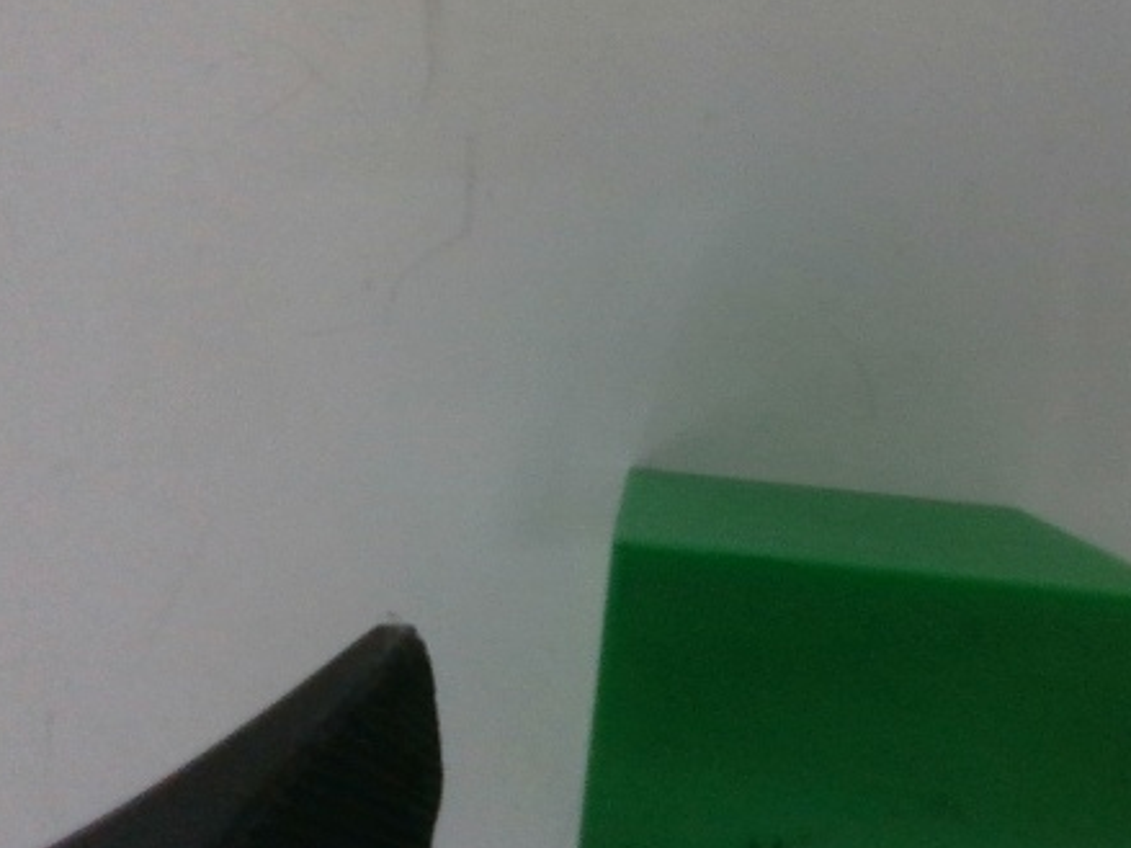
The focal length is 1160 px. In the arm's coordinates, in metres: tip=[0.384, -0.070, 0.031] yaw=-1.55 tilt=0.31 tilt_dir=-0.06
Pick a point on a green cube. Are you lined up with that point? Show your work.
Green cube: pixel (884, 684)
Where the gripper would land: (794, 721)
Offset right in the picture ≈ 0.007 m
Offset up in the picture ≈ 0.008 m
Picture right, in the arm's axes = (cos(yaw), sin(yaw)) = (cos(-1.55), sin(-1.55)) = (0.021, -1.000)
Picture up, in the arm's axes = (-sin(yaw), cos(yaw)) = (1.000, 0.021)
Move = offset right × picture right + offset up × picture up = 0.007 × (0.021, -1.000) + 0.008 × (1.000, 0.021) = (0.008, -0.007) m
Goal = tip + move = (0.384, -0.070) + (0.008, -0.007) = (0.392, -0.077) m
Distance to move = √(0.008² + (-0.007)²) = 0.011 m
Lined up (within 0.02 m)? 0.011 < 0.02, so yes
